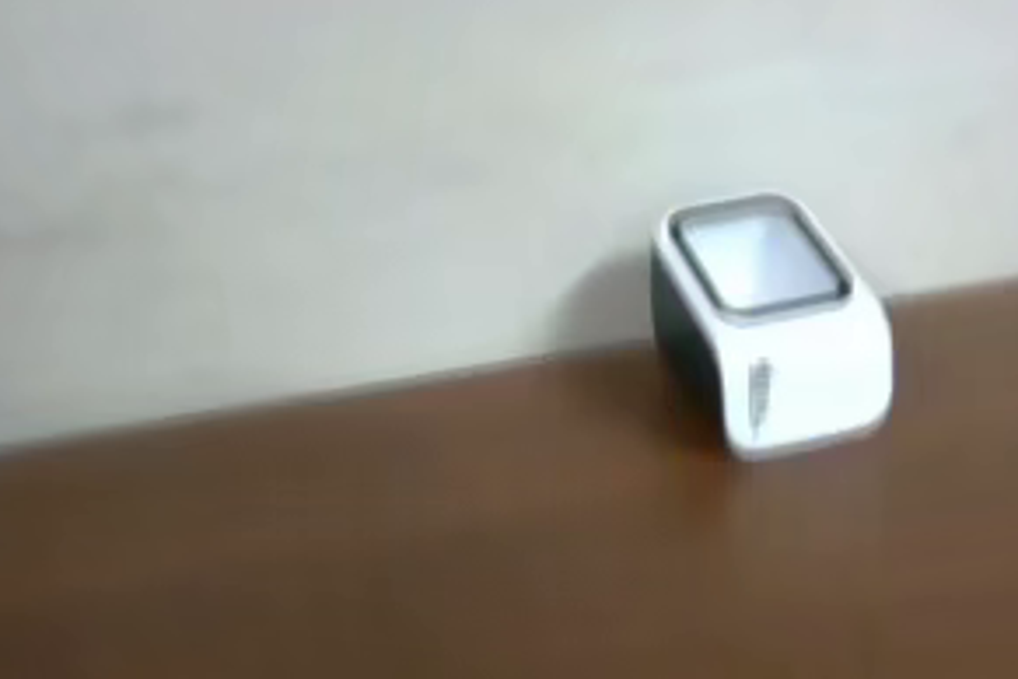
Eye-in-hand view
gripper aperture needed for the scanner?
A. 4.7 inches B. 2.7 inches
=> A.
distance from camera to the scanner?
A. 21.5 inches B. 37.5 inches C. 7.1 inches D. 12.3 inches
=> A.
